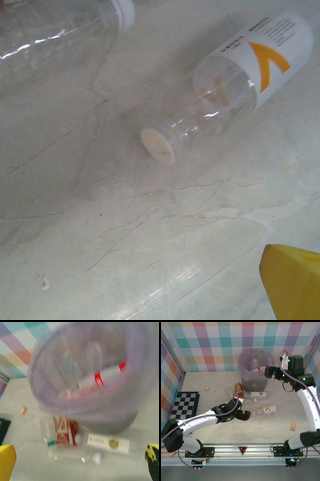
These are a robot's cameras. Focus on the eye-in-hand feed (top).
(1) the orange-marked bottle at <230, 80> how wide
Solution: Approximately 6.2 centimeters.
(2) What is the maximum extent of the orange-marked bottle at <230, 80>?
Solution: Approximately 18.3 centimeters.
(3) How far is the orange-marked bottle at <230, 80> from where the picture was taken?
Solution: Approximately 21.3 centimeters.
